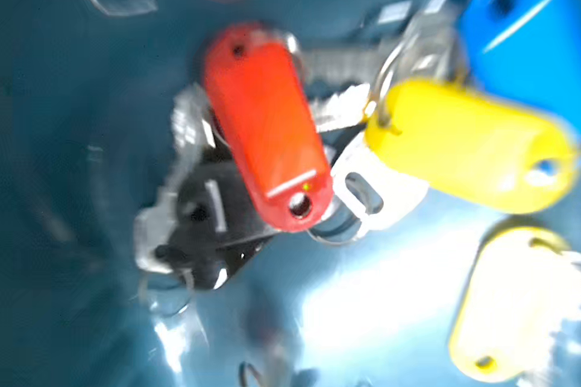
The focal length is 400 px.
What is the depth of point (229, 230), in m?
0.11
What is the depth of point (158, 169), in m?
0.12
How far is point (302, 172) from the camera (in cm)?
8.9
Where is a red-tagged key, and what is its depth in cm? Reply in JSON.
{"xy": [258, 100], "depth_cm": 8.8}
